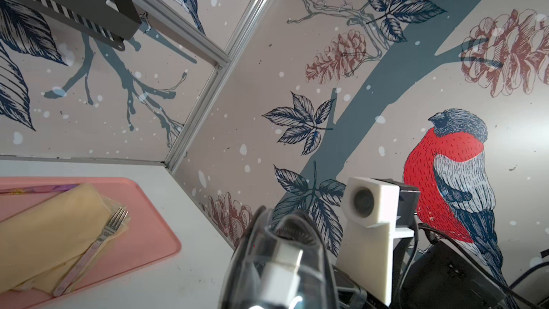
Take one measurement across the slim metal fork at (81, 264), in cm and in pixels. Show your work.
Real size ≈ 21.7 cm
Edge pixels: (57, 296), (125, 209)
Size in pixels = sqrt((125 - 57)^2 + (296 - 209)^2) = 110 px
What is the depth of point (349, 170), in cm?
66.8
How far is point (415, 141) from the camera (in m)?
0.593
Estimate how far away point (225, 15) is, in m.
0.720
